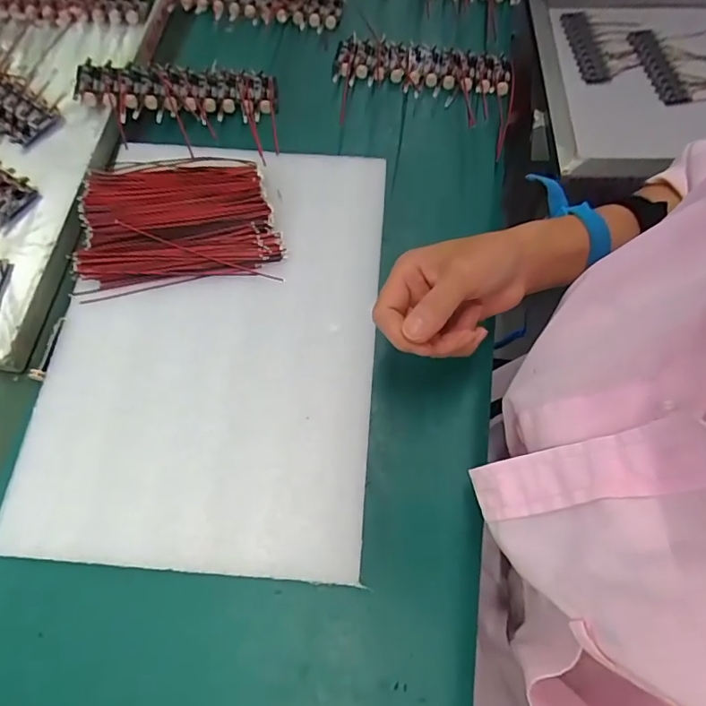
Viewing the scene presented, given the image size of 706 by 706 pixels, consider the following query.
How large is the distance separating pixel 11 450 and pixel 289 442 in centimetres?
18.2

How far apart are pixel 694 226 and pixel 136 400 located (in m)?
0.330

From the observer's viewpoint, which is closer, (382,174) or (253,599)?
(253,599)

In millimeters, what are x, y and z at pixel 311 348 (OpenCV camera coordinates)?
(-29, -3, 349)

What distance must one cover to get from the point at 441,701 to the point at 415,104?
447 mm

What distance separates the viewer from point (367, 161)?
16.33 inches

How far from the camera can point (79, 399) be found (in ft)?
1.090

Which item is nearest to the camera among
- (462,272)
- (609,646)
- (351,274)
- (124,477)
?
(609,646)

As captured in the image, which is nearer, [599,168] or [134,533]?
[134,533]

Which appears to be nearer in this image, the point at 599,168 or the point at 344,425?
the point at 344,425

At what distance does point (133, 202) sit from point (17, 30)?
0.253 m

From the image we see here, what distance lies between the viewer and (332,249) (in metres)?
0.384

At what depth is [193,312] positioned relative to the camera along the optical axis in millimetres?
359

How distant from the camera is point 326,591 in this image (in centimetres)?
29.2

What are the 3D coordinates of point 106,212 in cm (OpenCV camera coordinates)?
(-18.3, -10.4, 37.5)

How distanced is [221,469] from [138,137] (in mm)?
286

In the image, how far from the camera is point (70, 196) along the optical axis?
38.7 centimetres

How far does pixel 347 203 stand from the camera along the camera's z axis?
398 mm

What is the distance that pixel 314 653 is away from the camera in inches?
11.22

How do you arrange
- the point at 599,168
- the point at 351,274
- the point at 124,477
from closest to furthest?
the point at 124,477, the point at 351,274, the point at 599,168

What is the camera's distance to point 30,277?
14.12 inches

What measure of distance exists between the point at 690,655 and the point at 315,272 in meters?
0.296

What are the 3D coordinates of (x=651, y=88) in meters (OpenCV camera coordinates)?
(0.490, -0.434, 0.828)
